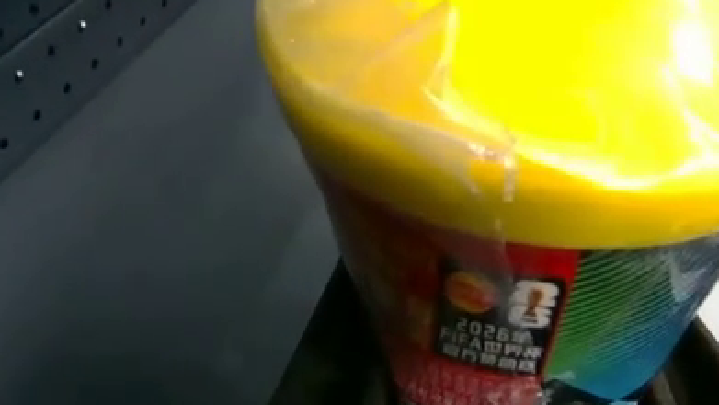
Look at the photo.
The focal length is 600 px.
Operator: How far are the point at column 451, row 335 and the point at column 111, row 299 from each other? Answer in inches.
Robot: 10.1 inches.
Operator: Find the distance between the point at column 679, row 297 and the camera. Answer in inches.
Robot: 2.2 inches.
Operator: What's the depth to the point at column 76, row 102? Answer in inches.
Robot: 14.8 inches.
